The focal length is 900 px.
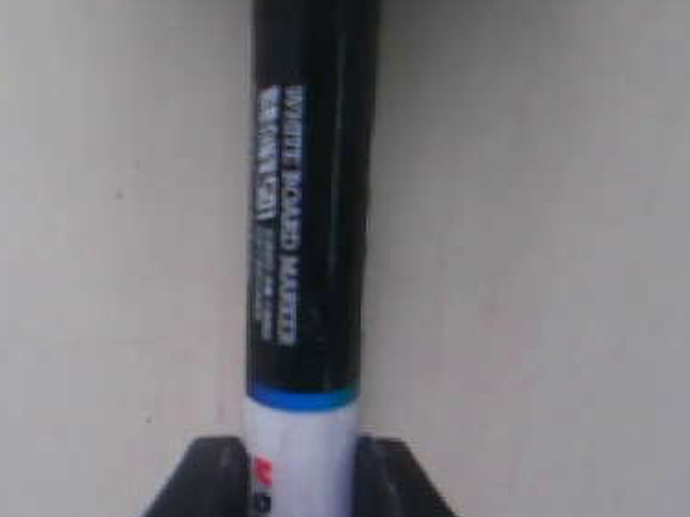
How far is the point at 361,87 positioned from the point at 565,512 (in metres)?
0.079

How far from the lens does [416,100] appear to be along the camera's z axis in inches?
4.70

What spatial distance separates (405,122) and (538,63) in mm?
18

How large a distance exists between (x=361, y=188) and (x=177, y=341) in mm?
49

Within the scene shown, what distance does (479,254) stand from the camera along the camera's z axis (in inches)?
4.97

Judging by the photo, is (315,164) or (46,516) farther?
(46,516)

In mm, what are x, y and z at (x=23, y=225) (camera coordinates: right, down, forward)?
(-46, -5, 128)

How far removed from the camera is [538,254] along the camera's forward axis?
0.126 meters

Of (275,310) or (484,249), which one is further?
(484,249)

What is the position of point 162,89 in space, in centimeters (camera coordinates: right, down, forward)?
(-2.4, -2.3, 12.0)

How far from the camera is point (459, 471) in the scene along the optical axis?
13.9 centimetres

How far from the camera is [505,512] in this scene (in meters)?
0.141

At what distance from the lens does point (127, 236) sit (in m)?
0.128

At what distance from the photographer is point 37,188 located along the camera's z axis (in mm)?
126

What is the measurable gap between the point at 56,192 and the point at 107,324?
21 millimetres

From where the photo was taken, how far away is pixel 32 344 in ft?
0.443

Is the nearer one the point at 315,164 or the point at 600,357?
the point at 315,164

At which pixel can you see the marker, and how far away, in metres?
(308, 195), 0.094 metres
